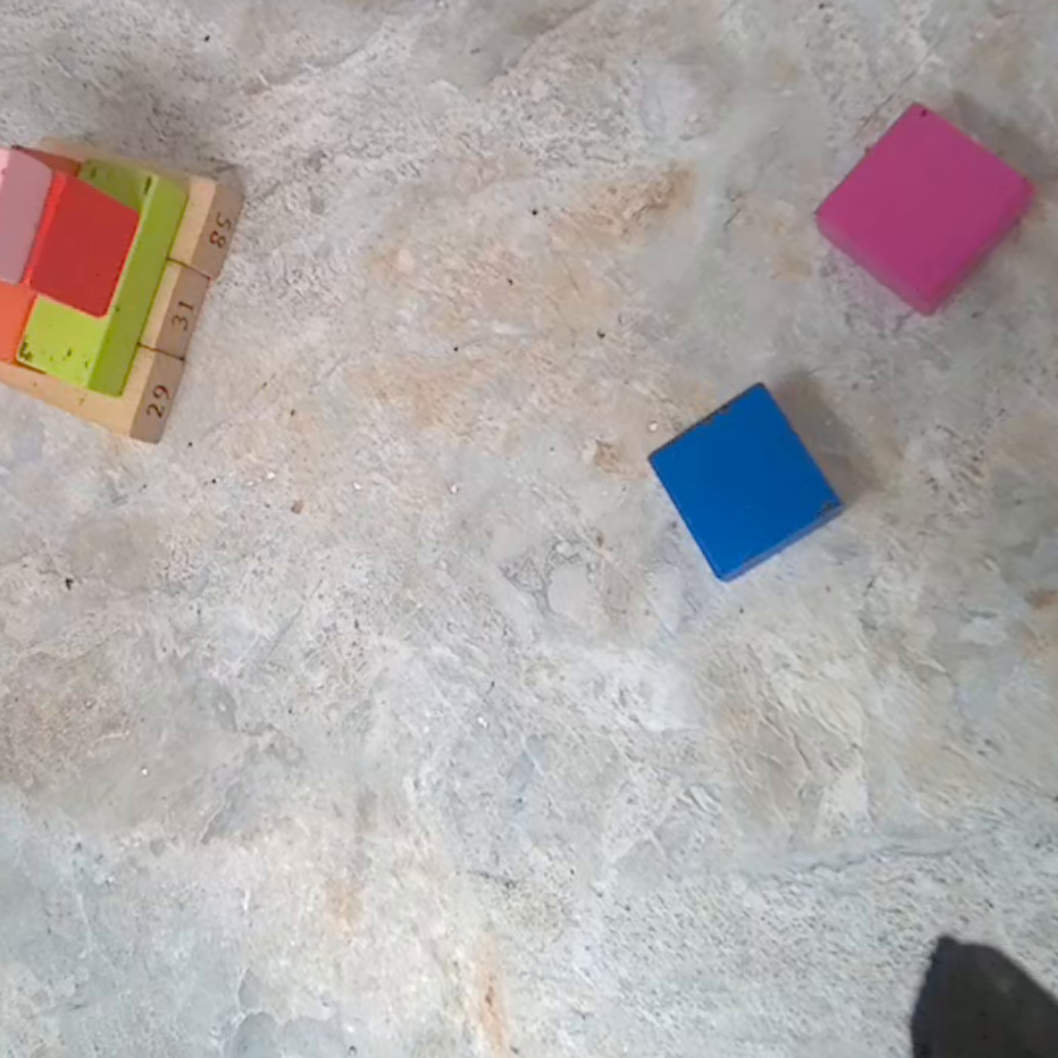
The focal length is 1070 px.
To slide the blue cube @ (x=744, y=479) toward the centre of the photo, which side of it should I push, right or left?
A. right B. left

A

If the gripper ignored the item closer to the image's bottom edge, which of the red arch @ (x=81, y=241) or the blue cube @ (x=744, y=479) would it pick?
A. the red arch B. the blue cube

A

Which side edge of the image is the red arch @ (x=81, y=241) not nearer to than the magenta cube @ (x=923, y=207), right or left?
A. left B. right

B

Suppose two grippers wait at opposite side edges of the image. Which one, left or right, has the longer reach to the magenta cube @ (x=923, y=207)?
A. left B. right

A

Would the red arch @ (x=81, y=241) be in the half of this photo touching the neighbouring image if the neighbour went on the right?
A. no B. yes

A

